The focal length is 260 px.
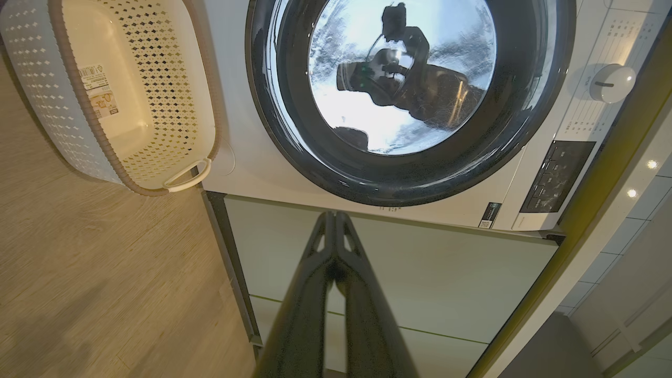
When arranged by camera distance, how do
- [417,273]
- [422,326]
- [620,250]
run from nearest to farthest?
[417,273] → [422,326] → [620,250]

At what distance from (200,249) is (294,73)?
1.839ft

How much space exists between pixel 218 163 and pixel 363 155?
342 millimetres

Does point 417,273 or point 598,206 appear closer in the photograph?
point 598,206

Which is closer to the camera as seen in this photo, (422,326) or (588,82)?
(588,82)

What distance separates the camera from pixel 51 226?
0.36 metres

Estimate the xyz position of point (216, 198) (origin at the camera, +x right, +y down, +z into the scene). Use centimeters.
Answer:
(-31.5, 4.4, 67.7)

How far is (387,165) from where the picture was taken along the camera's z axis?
489 mm

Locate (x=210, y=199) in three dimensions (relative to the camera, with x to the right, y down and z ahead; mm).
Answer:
(-339, 48, 694)

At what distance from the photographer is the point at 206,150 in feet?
1.62

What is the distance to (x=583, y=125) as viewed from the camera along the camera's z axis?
1.351 ft

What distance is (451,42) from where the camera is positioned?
0.40 m

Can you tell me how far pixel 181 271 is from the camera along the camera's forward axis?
2.124ft

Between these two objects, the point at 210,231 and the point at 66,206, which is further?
the point at 210,231

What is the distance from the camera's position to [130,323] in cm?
51.0

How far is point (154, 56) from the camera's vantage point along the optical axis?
0.44 meters

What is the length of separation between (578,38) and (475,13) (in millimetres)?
150

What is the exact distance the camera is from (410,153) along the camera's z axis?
0.48 meters

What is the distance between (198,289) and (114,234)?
0.34 metres

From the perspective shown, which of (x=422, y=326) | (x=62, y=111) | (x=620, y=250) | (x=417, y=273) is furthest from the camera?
(x=620, y=250)

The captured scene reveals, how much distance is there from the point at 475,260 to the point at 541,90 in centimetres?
38.1

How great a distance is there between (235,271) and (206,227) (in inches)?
7.45

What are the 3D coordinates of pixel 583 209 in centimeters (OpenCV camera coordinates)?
(47.1, 5.3, 47.3)
